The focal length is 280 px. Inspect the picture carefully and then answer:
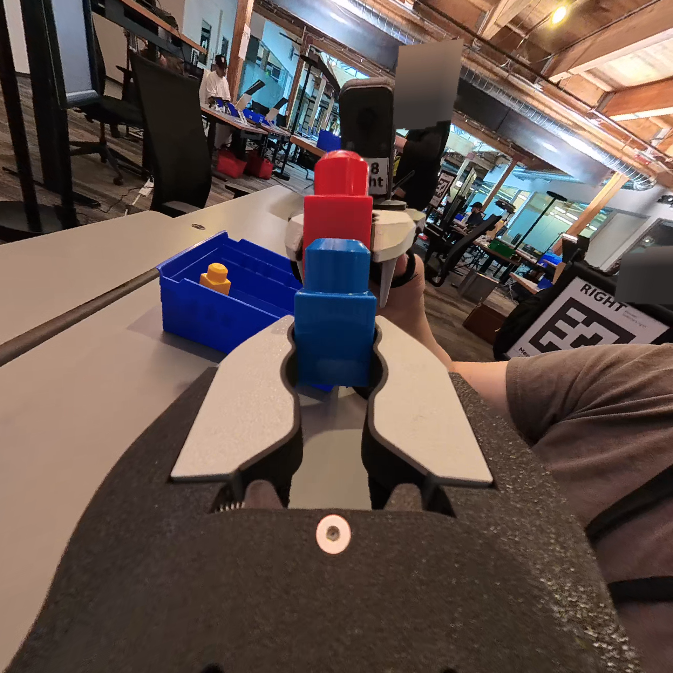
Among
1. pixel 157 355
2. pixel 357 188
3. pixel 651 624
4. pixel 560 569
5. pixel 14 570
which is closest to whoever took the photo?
pixel 560 569

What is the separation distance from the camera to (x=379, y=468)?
0.073 m

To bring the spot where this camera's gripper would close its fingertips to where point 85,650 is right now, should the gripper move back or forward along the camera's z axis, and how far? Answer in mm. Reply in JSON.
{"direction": "back", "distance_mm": 107}

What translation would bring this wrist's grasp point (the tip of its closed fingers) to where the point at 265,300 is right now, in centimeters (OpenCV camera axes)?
(-14.6, -6.5, 43.6)

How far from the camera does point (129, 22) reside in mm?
1653

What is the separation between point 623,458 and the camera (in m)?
0.283

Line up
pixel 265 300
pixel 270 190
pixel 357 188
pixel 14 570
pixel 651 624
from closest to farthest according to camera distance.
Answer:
pixel 357 188 → pixel 14 570 → pixel 651 624 → pixel 265 300 → pixel 270 190

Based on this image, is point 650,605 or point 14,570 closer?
point 14,570

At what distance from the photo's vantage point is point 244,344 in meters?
0.104

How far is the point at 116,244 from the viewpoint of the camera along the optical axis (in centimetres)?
52.9

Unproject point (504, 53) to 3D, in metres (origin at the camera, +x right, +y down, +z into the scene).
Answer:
(2.484, -4.177, 4.172)

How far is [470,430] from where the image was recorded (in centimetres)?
7.4

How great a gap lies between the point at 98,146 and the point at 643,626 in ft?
12.021

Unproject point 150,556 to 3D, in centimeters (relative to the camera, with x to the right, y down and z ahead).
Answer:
(-3.0, 3.6, 4.6)

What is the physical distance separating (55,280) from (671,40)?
234.72 inches

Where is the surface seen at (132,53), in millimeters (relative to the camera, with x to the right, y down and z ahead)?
(-635, -882, 878)

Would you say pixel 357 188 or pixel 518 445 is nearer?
pixel 518 445

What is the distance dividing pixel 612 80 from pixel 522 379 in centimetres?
678.5

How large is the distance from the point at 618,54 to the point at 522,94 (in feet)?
4.701

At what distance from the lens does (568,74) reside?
3.973 m

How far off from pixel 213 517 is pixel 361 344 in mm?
76

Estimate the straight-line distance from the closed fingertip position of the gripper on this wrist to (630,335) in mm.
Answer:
789

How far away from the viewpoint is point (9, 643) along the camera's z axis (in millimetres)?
168

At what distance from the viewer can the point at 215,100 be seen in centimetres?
370.4

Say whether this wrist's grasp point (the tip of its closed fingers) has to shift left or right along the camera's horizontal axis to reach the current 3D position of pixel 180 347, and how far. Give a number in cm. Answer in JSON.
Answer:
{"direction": "left", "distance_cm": 21.8}

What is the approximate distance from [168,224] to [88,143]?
111.83 inches

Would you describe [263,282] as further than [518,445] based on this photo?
Yes
